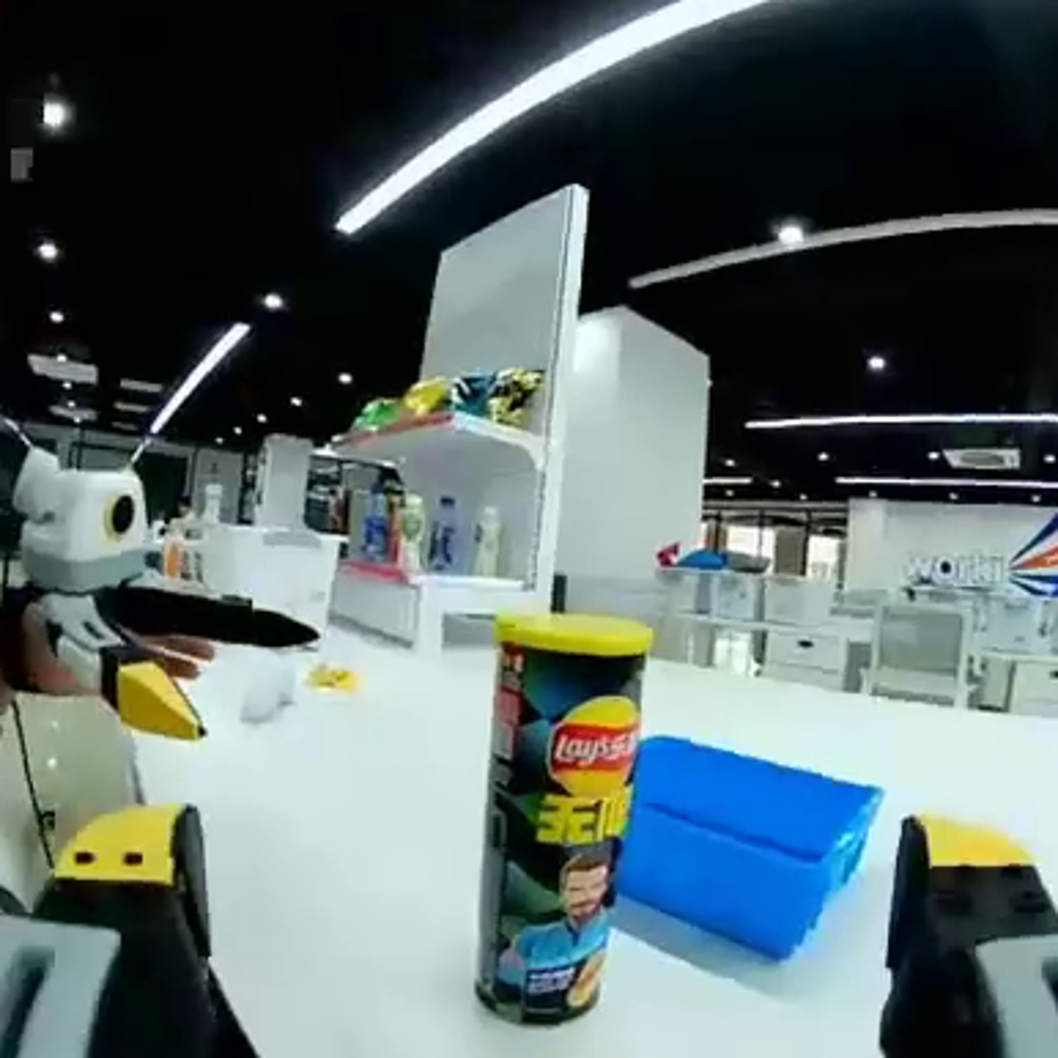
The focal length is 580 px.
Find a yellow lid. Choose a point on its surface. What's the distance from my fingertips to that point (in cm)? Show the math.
Where the fingertips would meet: pixel (593, 777), depth ≈ 12.8 cm
Yellow lid: pixel (566, 634), depth ≈ 22.1 cm
Ahead = object depth - fingertip depth = 22.1 - 12.8 = 9.3 cm
Right of the fingertips ≈ -0.3 cm
Down from the fingertips ≈ -2.0 cm
Straight-line distance = √(ahead² + right² + down²) = √(9.3² + (-0.3)² + (-2.0)²) = 9.5 cm
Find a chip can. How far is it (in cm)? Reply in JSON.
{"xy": [566, 697], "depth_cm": 21.7}
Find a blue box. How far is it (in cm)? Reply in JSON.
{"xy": [798, 834], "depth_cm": 39.9}
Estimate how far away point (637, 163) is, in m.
2.384
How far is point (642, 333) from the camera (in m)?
3.482
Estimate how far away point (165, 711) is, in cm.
19.2
